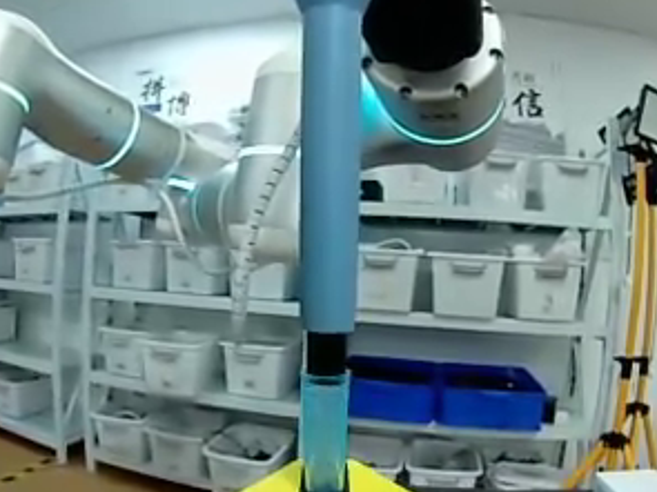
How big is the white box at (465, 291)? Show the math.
Physical size ≈ 23.0 cm
Edges: (464, 317), (468, 255)
Apparent size = √((468 - 464)² + (317 - 255)²) = 62 px
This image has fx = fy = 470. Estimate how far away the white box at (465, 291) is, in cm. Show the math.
Distance from the camera = focal length · physical size / apparent size = 470 · 23.0 / 62 = 174.4 cm
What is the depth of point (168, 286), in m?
2.10
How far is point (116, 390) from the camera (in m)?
2.42
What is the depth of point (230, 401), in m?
1.92
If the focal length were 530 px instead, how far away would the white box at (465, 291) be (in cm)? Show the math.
Distance from the camera = focal length · physical size / apparent size = 530 · 23.0 / 62 = 196.6 cm
